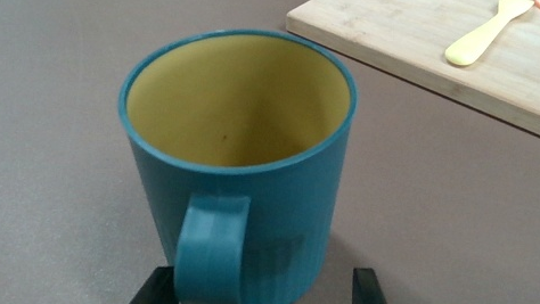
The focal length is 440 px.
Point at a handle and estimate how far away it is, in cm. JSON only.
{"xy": [213, 281], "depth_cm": 11.7}
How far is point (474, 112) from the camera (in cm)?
30.6
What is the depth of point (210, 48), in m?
0.18
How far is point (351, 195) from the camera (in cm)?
24.5
